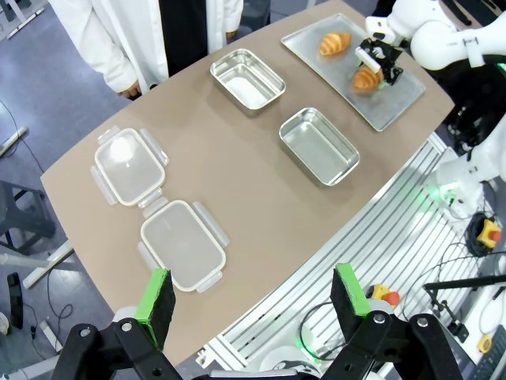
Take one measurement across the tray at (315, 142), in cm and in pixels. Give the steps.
True size ≈ 18.9 cm
Opposite edges: (290, 118), (346, 174)
Size in pixels = √((346 − 290)² + (174 − 118)²) = 79 px
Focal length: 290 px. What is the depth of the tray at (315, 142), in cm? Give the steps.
Distance from the camera = focal length × true size ÷ size in pixels = 290 × 18.9 ÷ 79 = 69.4 cm
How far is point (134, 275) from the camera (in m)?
0.589
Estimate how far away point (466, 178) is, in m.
0.726
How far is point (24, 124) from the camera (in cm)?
156.8
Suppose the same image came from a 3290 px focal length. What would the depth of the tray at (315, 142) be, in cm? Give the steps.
Distance from the camera = focal length × true size ÷ size in pixels = 3290 × 18.9 ÷ 79 = 787.1 cm
